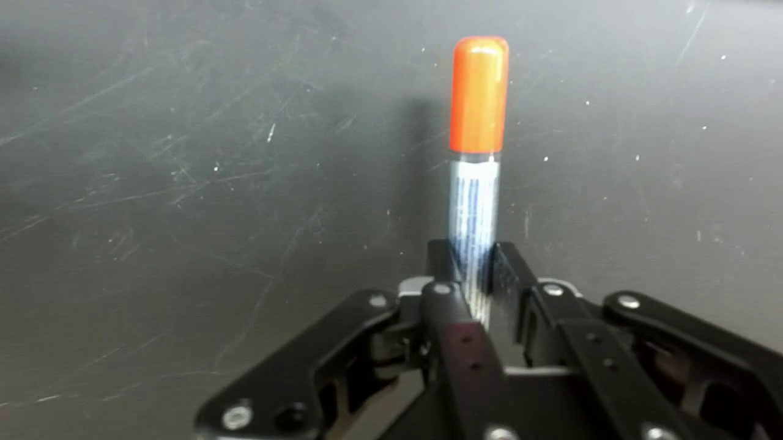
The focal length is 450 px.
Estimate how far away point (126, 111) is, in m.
0.19
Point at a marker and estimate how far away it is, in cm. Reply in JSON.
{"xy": [479, 83], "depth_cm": 14.6}
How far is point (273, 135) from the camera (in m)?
0.20
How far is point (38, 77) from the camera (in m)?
0.18
